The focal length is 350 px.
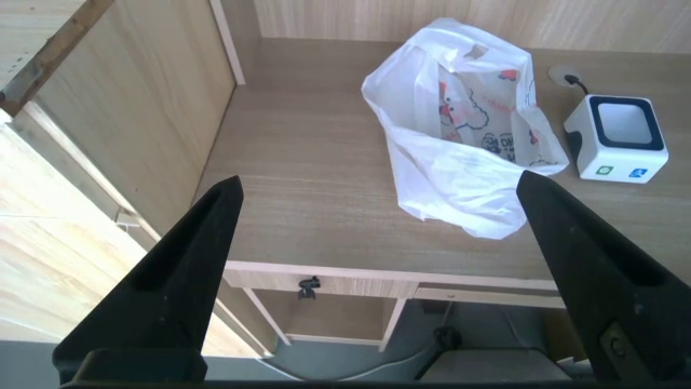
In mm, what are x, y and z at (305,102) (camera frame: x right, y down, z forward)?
(-66, -167, 604)

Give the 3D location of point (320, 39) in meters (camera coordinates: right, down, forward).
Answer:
(-0.047, -0.317, 0.701)

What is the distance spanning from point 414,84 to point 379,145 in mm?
115

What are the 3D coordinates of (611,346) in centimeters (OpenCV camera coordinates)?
(6.3, 3.4, 8.4)

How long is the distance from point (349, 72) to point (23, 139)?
1.632ft

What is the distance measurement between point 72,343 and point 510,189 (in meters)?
0.434

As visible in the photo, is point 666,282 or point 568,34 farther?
point 568,34

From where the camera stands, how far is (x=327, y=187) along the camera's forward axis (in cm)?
50.7

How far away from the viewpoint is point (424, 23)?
26.00 inches

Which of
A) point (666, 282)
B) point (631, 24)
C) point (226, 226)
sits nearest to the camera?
point (666, 282)

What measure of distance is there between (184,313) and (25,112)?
0.257m

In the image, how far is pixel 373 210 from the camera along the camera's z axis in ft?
1.597

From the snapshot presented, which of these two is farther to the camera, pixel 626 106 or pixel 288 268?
pixel 626 106

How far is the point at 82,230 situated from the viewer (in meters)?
0.366

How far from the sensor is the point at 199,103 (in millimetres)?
494

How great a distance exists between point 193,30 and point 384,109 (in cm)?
27.6

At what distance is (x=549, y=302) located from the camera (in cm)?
54.2

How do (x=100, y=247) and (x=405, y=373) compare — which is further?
(x=405, y=373)

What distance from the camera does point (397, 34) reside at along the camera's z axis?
2.230ft

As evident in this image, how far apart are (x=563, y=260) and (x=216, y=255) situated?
100 millimetres

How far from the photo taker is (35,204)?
0.327m

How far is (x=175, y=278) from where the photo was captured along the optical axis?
84 millimetres

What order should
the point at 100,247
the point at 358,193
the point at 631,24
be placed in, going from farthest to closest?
the point at 631,24, the point at 358,193, the point at 100,247
